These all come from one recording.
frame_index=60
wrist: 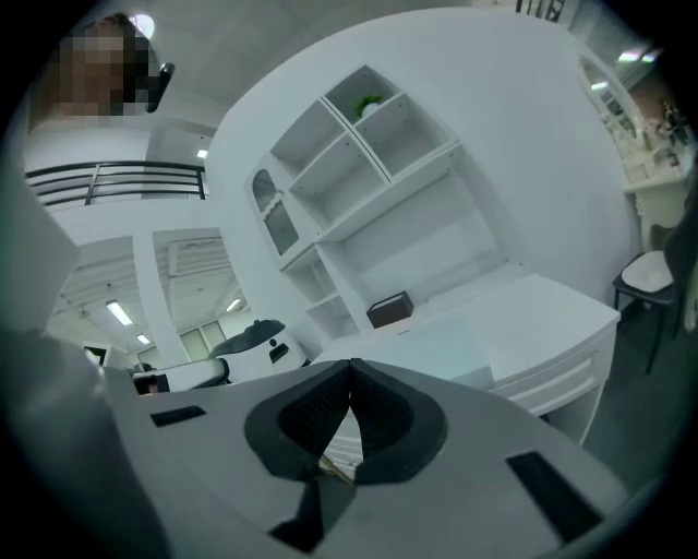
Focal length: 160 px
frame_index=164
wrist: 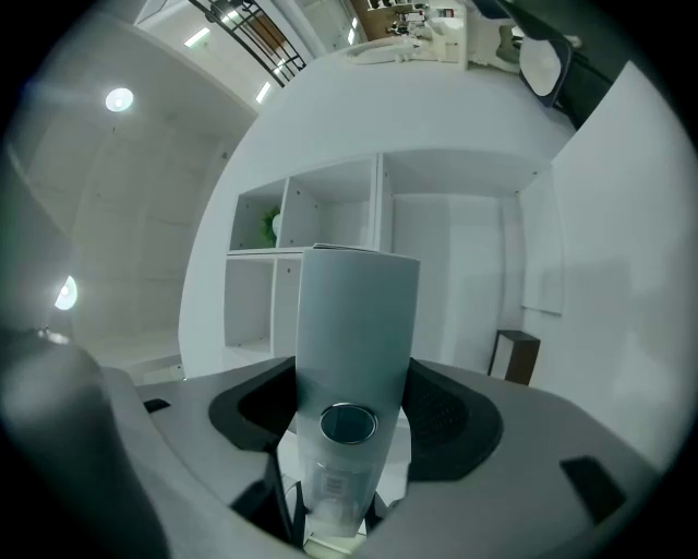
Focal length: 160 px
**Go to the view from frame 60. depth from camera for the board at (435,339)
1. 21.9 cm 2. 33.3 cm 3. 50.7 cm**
2.

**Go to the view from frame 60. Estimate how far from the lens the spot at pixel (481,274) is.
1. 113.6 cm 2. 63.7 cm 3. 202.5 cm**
2.

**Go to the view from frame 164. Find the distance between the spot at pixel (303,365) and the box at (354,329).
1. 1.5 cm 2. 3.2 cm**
2.

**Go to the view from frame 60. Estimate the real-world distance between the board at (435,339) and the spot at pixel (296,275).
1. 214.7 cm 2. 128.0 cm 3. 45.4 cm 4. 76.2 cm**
4.

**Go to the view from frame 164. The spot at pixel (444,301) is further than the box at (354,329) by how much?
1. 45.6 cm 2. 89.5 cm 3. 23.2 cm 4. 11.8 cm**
1.

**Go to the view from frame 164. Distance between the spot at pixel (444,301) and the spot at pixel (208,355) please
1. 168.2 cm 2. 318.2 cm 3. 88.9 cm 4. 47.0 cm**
1.

